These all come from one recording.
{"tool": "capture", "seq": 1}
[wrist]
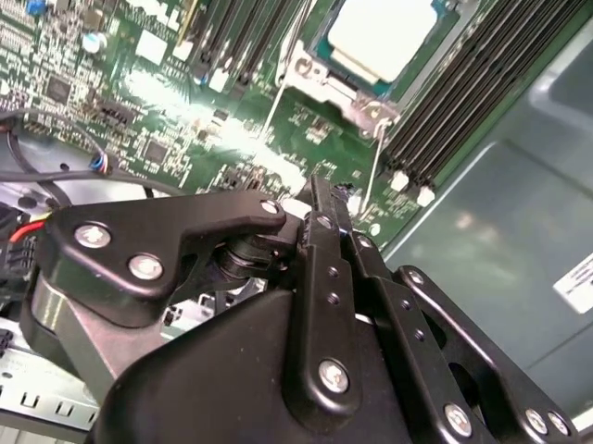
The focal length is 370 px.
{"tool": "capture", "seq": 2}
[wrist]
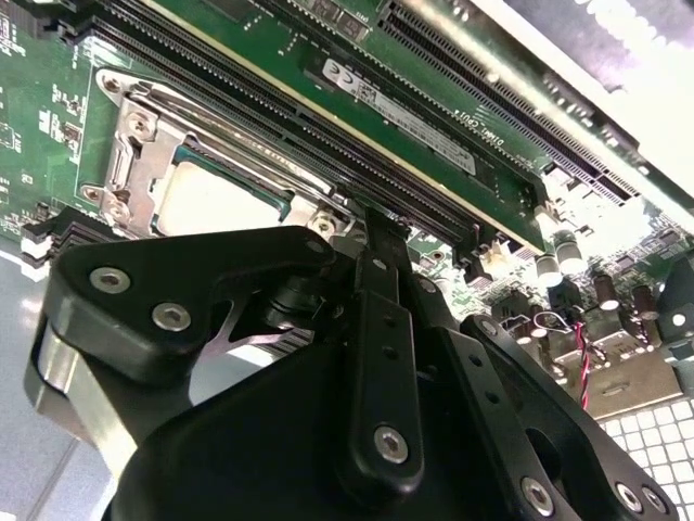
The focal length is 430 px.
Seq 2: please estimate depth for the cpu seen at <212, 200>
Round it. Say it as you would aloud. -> fifteen centimetres
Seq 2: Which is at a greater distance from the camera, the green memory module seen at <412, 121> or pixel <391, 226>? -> pixel <391, 226>
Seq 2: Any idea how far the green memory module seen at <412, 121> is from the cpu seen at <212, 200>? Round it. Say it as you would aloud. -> eight centimetres
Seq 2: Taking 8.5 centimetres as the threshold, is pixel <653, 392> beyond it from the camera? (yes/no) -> yes
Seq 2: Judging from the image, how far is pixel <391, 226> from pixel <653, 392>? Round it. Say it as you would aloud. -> eleven centimetres
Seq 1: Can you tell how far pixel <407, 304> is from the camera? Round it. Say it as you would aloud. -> ten centimetres
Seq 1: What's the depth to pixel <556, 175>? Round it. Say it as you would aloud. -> seventeen centimetres
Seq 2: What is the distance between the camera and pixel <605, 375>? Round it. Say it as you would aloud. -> seventeen centimetres
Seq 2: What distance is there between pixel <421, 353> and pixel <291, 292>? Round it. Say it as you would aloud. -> three centimetres
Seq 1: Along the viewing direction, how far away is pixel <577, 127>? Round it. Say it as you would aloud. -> seventeen centimetres
